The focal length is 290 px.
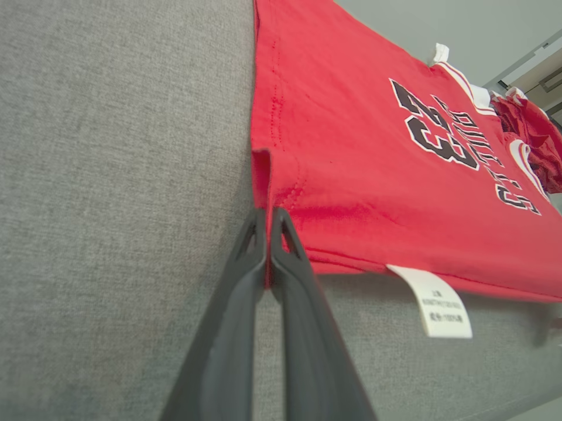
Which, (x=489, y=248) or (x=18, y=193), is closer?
(x=18, y=193)

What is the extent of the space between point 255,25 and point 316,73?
53mm

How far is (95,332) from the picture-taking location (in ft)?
0.298

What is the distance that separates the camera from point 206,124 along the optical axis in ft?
0.437

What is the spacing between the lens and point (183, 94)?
132mm

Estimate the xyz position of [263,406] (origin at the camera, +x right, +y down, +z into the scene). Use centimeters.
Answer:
(-0.7, 8.0, 11.8)

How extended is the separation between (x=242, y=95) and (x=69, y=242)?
0.109 m

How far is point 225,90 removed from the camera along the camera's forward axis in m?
0.147

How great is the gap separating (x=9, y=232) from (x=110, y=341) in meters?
0.049

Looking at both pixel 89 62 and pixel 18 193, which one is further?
pixel 89 62

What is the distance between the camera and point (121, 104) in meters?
0.114

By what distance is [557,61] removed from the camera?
9.163ft

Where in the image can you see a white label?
(437, 301)

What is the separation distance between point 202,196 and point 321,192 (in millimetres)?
59

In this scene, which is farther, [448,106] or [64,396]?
[448,106]

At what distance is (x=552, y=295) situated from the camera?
0.229 m

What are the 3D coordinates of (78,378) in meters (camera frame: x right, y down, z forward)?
(-0.065, 0.054, 0.086)

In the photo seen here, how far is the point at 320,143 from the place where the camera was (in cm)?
17.3
